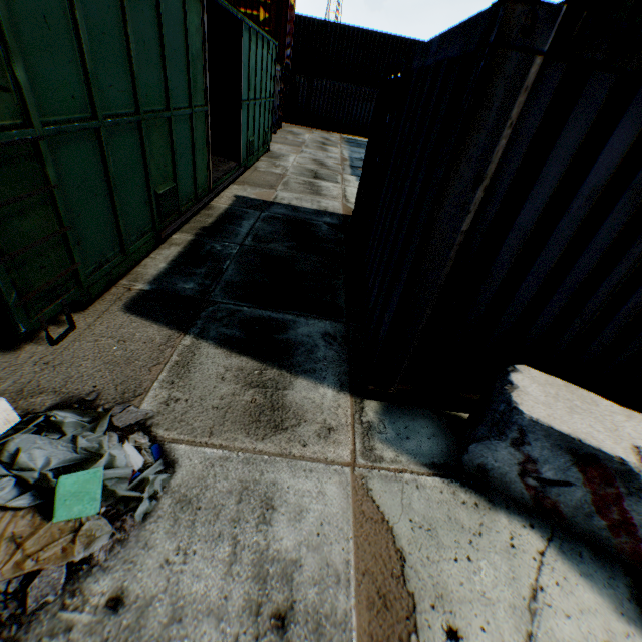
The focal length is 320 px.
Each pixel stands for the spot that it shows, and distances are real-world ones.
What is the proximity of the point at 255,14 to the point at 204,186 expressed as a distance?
47.1ft

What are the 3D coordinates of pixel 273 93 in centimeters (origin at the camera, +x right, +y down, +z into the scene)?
(-181, -865, 1223)

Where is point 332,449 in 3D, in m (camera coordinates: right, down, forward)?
(0.10, 1.12, 2.79)

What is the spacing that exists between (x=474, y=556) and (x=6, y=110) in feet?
15.6

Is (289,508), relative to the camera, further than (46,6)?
No

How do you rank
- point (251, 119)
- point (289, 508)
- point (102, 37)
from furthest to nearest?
point (251, 119)
point (102, 37)
point (289, 508)

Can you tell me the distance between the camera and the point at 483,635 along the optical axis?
1.95 m

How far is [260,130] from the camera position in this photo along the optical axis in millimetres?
11070

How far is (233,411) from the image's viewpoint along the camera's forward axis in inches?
116

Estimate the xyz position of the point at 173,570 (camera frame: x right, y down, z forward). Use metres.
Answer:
(-0.90, 1.52, 1.96)

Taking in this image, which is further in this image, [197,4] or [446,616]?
[197,4]

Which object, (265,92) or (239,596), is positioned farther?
(265,92)

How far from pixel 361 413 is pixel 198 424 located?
4.96ft

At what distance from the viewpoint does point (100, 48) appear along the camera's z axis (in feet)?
10.6

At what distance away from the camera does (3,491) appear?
7.06ft

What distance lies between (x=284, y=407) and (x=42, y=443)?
1.88 m

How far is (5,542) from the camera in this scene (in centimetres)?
194

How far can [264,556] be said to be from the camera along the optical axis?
2092 mm

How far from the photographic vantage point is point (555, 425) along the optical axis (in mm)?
2256

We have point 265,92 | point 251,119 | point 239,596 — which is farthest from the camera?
point 265,92

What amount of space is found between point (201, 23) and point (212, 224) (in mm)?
3202

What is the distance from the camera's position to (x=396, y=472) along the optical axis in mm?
2715

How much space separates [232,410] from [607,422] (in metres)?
2.98
